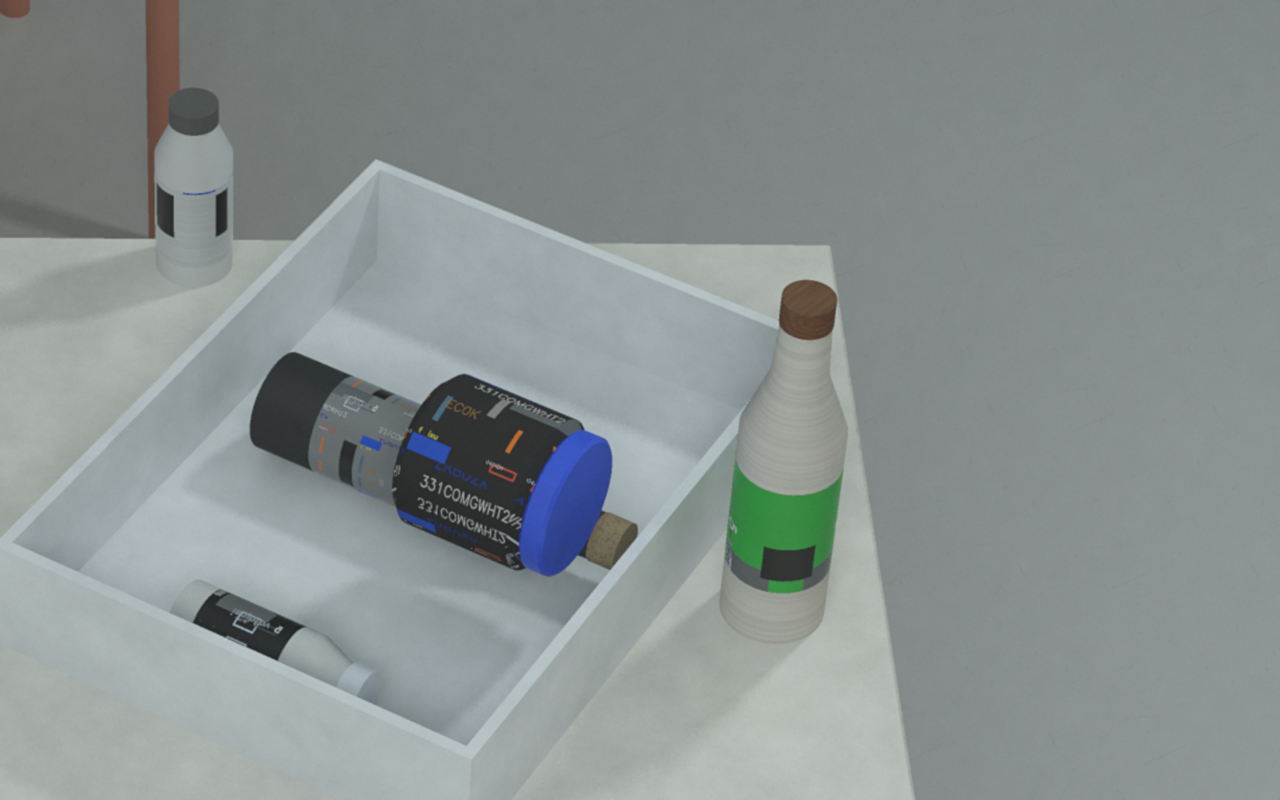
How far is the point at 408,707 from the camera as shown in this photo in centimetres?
234.5

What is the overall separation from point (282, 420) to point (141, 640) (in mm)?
199

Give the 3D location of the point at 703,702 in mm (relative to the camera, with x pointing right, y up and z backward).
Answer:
(35, -168, -2367)

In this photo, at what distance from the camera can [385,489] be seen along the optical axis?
7.981 ft

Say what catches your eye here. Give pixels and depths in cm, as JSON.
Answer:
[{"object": "jar", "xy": [501, 476], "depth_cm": 230.9}]

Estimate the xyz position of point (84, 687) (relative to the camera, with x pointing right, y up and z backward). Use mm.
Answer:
(-305, -158, -2344)

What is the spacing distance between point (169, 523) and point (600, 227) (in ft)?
4.55

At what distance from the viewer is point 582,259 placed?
2539 mm

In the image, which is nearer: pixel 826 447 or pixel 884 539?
pixel 826 447

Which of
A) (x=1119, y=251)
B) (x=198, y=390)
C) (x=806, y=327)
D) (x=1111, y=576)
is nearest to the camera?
(x=806, y=327)

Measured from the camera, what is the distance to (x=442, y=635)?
7.836ft

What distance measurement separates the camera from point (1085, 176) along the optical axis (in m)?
3.89

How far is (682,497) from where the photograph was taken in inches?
93.71

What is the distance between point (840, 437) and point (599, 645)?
17.5 cm

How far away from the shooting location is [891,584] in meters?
3.48

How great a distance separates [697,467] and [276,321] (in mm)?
290

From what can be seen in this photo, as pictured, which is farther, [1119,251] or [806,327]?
[1119,251]

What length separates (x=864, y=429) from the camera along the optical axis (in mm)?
3614
